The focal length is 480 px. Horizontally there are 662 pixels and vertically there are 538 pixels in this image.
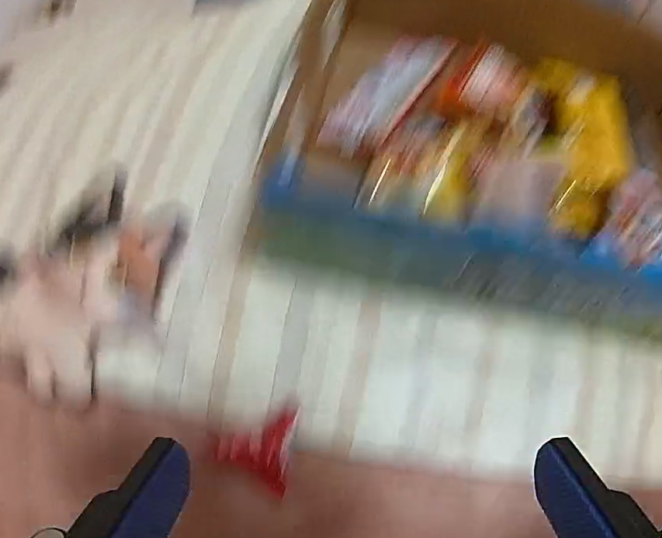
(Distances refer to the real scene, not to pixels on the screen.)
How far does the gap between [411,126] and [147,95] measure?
0.687 ft

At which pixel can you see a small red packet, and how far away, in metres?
(258, 451), 0.264 metres

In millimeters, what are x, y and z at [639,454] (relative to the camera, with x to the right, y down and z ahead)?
(215, 127, 265)

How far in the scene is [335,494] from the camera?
264mm

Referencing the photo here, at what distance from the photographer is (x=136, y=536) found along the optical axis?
0.08 m

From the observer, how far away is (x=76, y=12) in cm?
85.8

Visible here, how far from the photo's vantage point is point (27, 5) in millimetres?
820

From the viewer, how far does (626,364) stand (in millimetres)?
289

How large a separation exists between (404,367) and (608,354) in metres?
0.15

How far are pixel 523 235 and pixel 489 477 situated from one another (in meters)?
0.16

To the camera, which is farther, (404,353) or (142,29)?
(142,29)

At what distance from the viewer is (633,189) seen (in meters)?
0.30

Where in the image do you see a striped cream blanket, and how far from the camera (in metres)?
(433, 369), 0.289 metres

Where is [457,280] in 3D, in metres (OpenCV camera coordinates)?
(0.071, 0.006, 0.261)

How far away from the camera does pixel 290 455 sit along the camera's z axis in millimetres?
270

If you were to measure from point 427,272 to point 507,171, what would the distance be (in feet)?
0.33

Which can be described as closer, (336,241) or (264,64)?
(336,241)

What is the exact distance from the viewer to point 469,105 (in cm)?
32.2

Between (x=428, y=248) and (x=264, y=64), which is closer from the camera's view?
(x=428, y=248)
